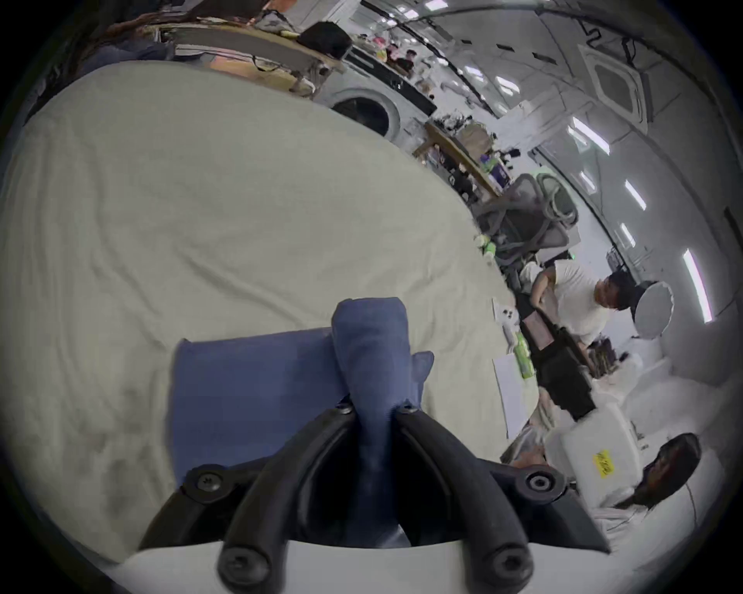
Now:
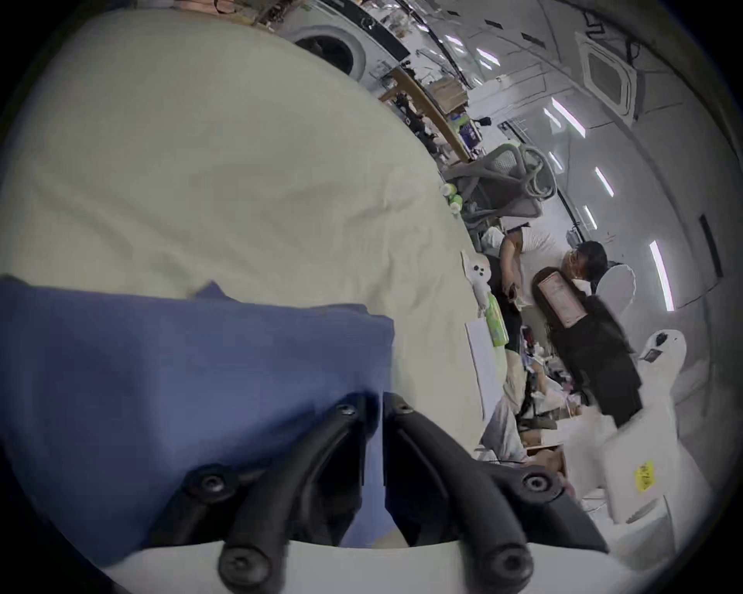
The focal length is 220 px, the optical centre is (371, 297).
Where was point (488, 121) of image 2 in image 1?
[517, 152]
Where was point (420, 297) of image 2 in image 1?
[454, 342]
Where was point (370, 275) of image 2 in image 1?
[419, 330]
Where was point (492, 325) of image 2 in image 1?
[521, 360]
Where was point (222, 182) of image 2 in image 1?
[333, 280]
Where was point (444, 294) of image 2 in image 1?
[474, 338]
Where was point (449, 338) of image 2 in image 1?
[477, 371]
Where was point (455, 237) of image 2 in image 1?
[488, 285]
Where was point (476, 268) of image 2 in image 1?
[505, 312]
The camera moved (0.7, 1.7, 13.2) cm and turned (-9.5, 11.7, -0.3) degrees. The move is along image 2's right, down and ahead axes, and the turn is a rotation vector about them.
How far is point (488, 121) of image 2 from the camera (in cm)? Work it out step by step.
Match in image 1: (517, 152)
Lens distortion: too large to triangulate
Estimated depth ≈ 275.3 cm
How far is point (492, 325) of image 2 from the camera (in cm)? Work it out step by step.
Match in image 1: (521, 360)
Lens distortion: too large to triangulate
Estimated depth ≈ 55.3 cm
